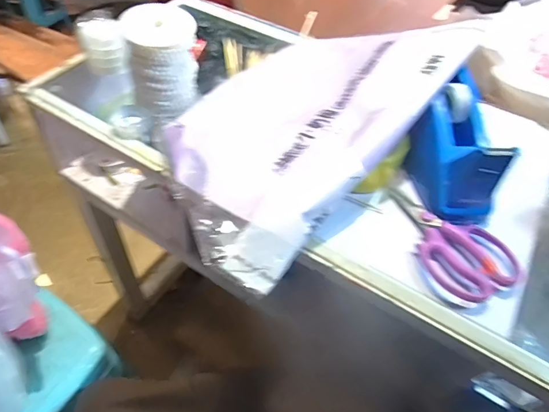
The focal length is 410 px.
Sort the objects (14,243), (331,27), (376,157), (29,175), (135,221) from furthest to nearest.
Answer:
(29,175), (331,27), (135,221), (14,243), (376,157)

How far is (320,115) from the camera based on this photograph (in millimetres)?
523

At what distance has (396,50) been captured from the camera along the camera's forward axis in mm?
566

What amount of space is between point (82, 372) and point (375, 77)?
2.102ft

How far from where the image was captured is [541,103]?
0.783m

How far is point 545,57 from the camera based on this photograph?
0.844 meters

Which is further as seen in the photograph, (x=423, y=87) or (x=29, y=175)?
(x=29, y=175)

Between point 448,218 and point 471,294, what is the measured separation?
0.103m

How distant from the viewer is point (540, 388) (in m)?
0.393

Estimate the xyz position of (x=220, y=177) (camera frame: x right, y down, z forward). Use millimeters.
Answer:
(-63, -33, 467)

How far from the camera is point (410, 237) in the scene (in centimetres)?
49.2

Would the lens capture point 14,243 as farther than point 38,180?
No

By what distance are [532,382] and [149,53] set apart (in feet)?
1.768

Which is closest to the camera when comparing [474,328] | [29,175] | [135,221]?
[474,328]

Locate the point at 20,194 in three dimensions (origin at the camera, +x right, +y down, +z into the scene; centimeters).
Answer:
(-98.9, -4.6, 150.8)

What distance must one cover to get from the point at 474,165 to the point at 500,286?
0.417 feet

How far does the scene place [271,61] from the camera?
65.1 cm

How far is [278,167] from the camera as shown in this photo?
18.60 inches

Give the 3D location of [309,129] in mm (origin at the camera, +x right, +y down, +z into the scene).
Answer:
(43, -94, 509)

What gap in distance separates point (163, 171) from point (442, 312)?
35.4 cm

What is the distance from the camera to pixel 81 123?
55.0 centimetres

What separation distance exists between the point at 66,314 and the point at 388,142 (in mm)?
620

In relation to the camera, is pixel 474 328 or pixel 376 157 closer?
pixel 474 328
